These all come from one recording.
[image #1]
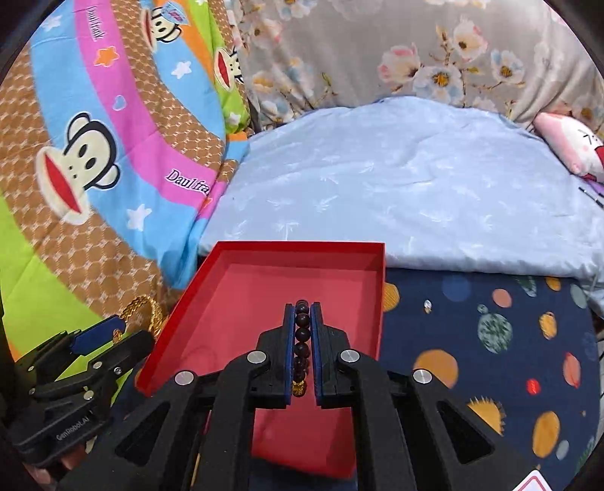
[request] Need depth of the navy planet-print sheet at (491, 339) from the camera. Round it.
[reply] 19 cm
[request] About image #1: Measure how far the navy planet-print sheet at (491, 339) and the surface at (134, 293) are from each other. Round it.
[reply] 50 cm
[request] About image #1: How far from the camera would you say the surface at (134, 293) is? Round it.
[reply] 30 cm
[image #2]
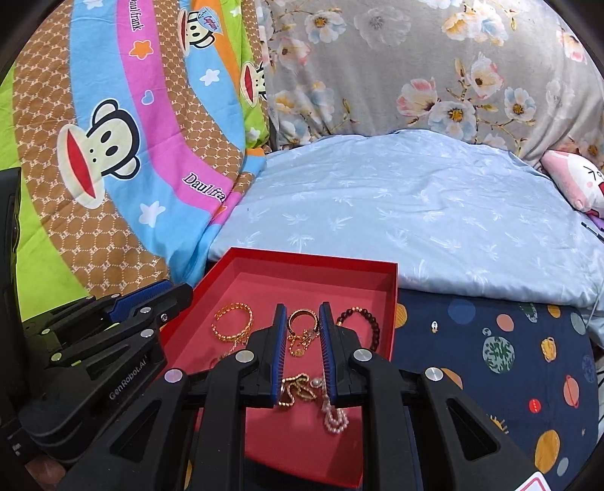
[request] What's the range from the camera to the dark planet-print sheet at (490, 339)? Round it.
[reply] 20 cm
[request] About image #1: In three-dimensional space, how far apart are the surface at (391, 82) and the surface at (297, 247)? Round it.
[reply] 86 cm
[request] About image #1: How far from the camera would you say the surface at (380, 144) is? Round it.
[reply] 54 cm
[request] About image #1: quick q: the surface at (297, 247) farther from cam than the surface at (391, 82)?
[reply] No
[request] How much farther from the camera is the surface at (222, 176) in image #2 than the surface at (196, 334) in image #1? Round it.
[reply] 22 cm
